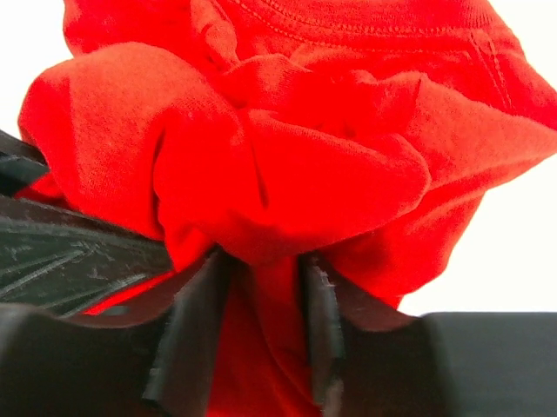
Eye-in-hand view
the ribbed collar at (366, 22) distance (gripper tips) (cm) = 10.0
